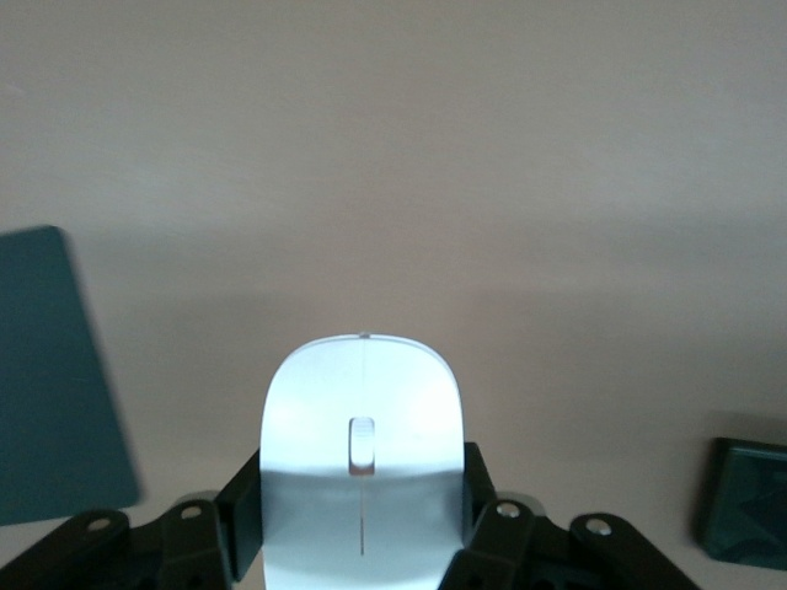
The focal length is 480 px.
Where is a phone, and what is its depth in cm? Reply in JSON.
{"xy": [744, 504], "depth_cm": 31.9}
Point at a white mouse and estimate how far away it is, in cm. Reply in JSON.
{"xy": [364, 457], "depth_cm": 12.6}
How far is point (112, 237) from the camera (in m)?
0.31
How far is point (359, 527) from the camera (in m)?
0.13
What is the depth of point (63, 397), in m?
0.33
